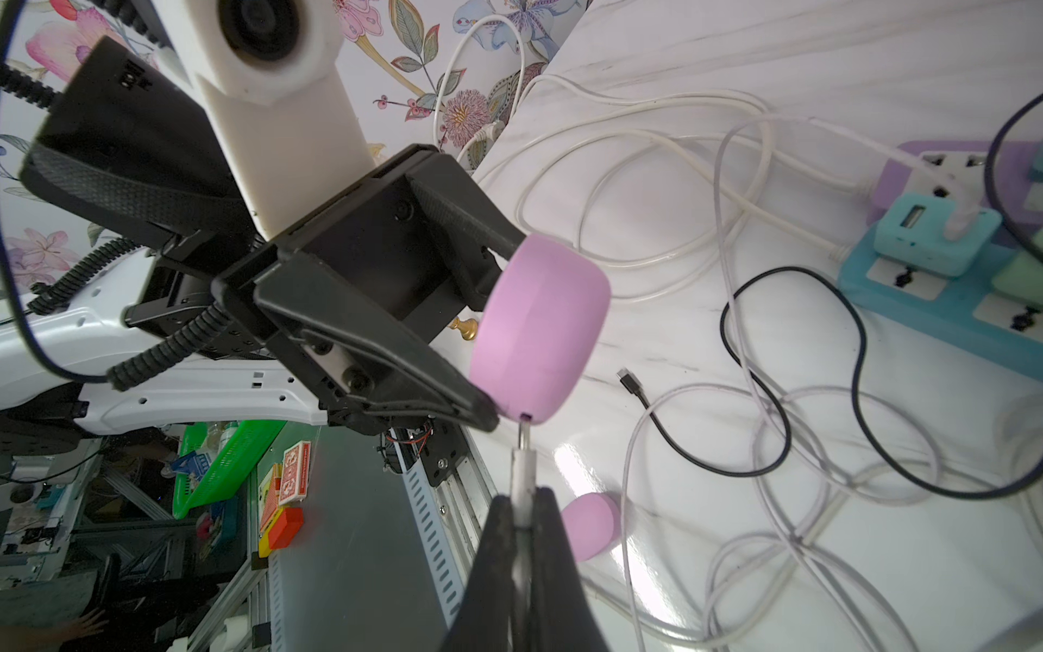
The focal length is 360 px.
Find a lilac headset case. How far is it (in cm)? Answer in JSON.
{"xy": [552, 293], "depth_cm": 8.3}
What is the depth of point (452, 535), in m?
0.424
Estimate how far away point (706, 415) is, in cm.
29.9
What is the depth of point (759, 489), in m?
0.260
